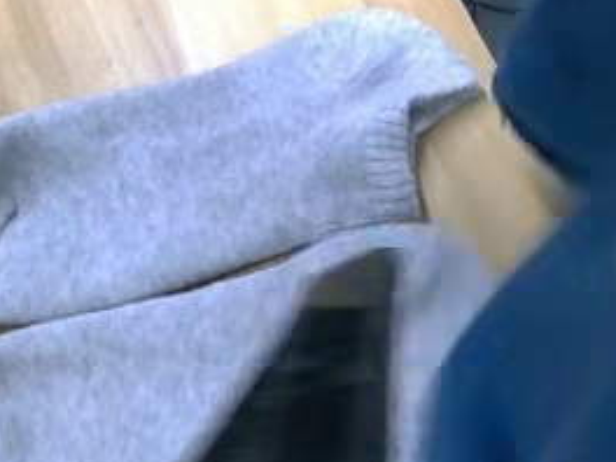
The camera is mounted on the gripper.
Pixel (558, 162) lies at roughly 8.8 inches from the camera.
From the lens, pixel (486, 152) is about 11.9 inches away.
Of pixel (425, 304) and pixel (120, 124), the more distant from the viewpoint is pixel (120, 124).
From the viewpoint of this photo, pixel (267, 257) is 11.7 inches away.
The estimated depth of pixel (330, 166) from the camera is 11.7 inches.
Pixel (120, 124) lies at a distance from pixel (267, 257) of about 2.9 inches.
